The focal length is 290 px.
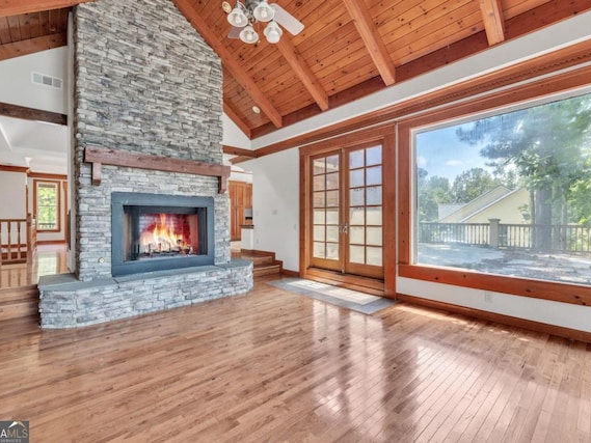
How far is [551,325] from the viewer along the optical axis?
3.14 meters

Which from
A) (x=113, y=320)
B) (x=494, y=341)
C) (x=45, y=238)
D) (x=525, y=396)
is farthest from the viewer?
(x=45, y=238)

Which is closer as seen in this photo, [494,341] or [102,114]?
[494,341]

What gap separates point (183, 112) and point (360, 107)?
285 cm

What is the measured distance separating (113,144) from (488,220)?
5.11 meters

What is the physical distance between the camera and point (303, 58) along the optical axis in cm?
476

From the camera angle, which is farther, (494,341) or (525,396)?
(494,341)

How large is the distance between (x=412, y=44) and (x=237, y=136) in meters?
4.15

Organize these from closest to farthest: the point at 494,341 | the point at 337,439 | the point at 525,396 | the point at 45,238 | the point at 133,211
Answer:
the point at 337,439, the point at 525,396, the point at 494,341, the point at 133,211, the point at 45,238

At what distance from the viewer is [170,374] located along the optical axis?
234 centimetres

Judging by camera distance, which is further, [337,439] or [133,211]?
[133,211]

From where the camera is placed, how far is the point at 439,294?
13.2 ft

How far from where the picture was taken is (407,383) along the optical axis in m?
2.23

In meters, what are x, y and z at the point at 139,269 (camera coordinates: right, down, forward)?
(-2.22, 0.68, 4.15)

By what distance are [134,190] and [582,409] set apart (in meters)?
5.03

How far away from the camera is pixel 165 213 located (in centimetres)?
463

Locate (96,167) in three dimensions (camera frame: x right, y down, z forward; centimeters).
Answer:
(-253, -68, 368)

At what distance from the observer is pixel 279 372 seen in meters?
2.37

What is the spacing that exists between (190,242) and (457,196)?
4.21 meters

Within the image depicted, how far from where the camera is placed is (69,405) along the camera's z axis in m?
1.94

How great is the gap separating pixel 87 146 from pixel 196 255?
2.10 metres

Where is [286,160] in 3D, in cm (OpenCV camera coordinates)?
(-20, -134, 635)

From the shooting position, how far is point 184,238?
4954mm
